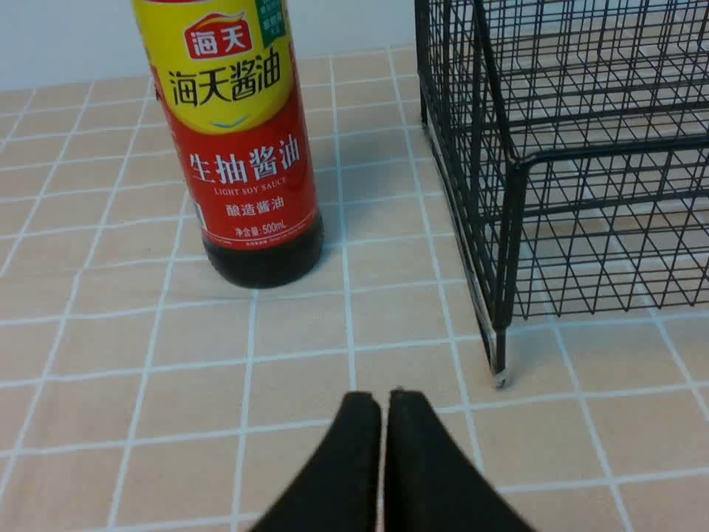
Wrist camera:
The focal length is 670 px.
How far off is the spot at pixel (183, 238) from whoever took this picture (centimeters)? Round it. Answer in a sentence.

From the lens, the spot at pixel (183, 238) is about 40 centimeters away.

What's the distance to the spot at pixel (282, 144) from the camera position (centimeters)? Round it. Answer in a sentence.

The distance from the camera to the spot at pixel (282, 144) is 31 centimeters.

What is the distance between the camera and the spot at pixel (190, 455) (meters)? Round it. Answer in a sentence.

The range from the camera to the spot at pixel (190, 455) is 0.28 meters.

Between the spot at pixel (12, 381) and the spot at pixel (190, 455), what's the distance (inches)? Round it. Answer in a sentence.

In the real scene, the spot at pixel (12, 381) and the spot at pixel (190, 455) are separated by 4 inches, point to point.

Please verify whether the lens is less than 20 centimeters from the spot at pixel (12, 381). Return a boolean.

False

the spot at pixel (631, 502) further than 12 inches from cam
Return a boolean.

False

